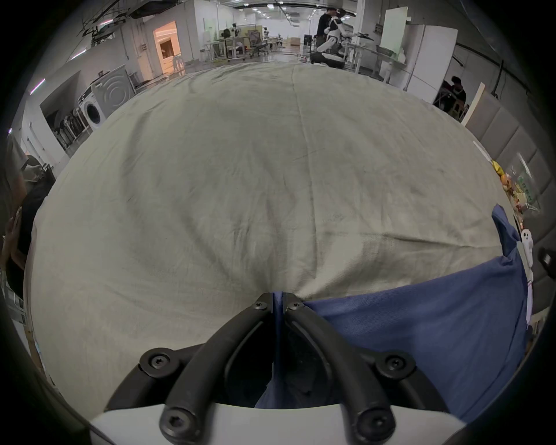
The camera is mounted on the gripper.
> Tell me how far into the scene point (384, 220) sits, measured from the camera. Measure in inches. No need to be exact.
around 4 in
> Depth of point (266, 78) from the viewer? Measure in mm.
around 286 mm
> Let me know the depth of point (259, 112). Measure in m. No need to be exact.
around 0.19 m
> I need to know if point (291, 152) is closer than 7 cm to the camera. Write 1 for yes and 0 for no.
0
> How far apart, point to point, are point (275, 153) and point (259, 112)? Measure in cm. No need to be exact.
around 9 cm
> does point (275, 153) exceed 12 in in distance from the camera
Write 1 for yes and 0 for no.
0
